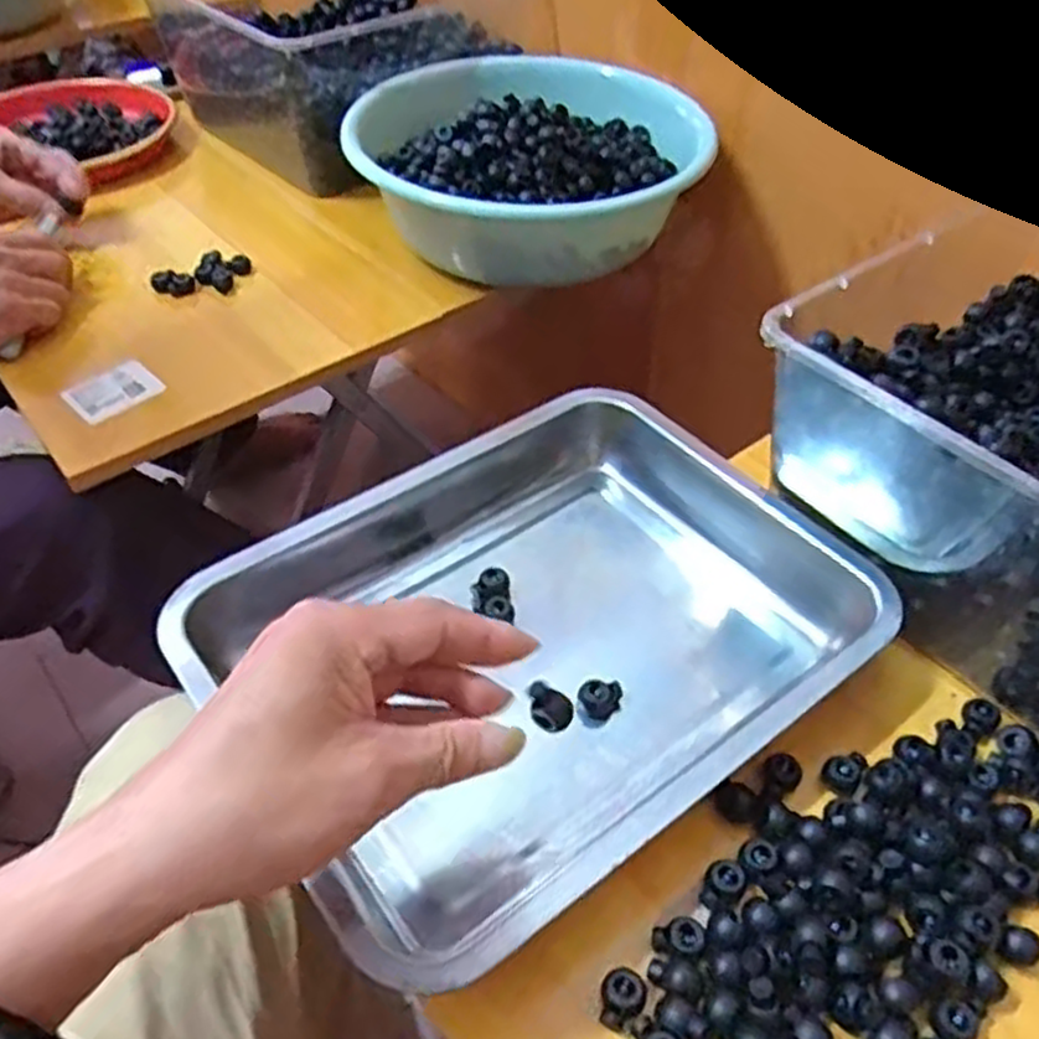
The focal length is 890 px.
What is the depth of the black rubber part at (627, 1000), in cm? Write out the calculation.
Endpoints: (623, 967), (623, 1033)
Physical span ~ 2.6 cm
Apparent span = 1033 - 967 = 66 px
Distance = focal length * physical span / apparent span = 890 * 2.6 / 66 = 35.1 cm
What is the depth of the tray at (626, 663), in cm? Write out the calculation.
Endpoints: (354, 966), (867, 558)
Physical span ~ 34.3 cm
Apparent span = sqrt((867 - 354)**2 + (966 - 558)**2) = 655 px
Distance = focal length * physical span / apparent span = 890 * 34.3 / 655 = 46.6 cm
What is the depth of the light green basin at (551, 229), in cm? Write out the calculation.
Endpoints: (342, 152), (718, 152)
Physical span ~ 32.2 cm
Apparent span = 718 - 342 = 376 px
Distance = focal length * physical span / apparent span = 890 * 32.2 / 376 = 76.2 cm
